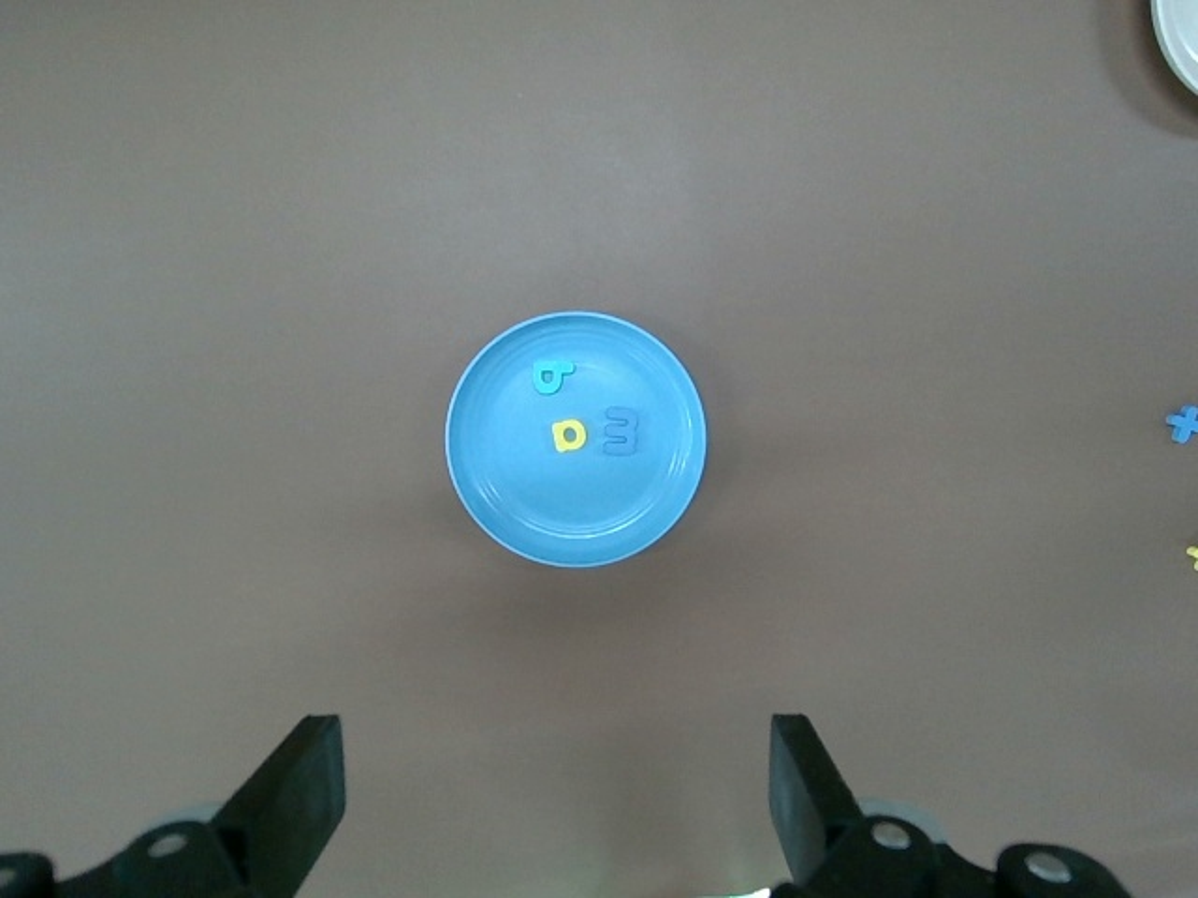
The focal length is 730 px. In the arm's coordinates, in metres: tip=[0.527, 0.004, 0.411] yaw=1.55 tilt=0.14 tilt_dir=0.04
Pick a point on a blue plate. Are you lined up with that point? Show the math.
Blue plate: at (575, 431)
Spot straight below the gripper: (586, 420)
Gap right in the image ≈ -0.009 m
Gap up in the image ≈ -0.008 m
Image right, in the arm's axes = (cos(yaw), sin(yaw)) = (cos(1.55), sin(1.55)) = (0.021, 1.000)
Image up, in the arm's axes = (-sin(yaw), cos(yaw)) = (-1.000, 0.021)
Move = gap right × image right + gap up × image up = -0.009 × (0.021, 1.000) + (-0.008) × (-1.000, 0.021) = (0.008, -0.009) m
Target = tip + move = (0.527, 0.004) + (0.008, -0.009) = (0.535, -0.005) m
Length of the move = √(0.008² + (-0.009)²) = 0.012 m
Lined up (within 0.02 m)? 0.012 < 0.02, so yes
